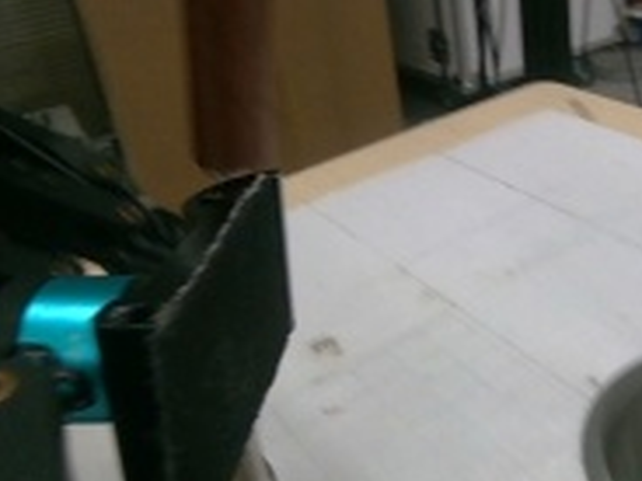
Figure out the depth difference between the spot at (486, 277) and the closer spot at (228, 402)
Roughly 15.7 inches.

How far from the camera would you say the spot at (396, 423) is?
Roughly 15.3 inches.

What's the range from the camera to the spot at (155, 130)?
Roughly 82.6 inches.

Is the camera closer to the spot at (15, 385) than to the spot at (566, 134)? Yes or no?
Yes.

distance from camera to the spot at (123, 33)?
Roughly 77.6 inches.

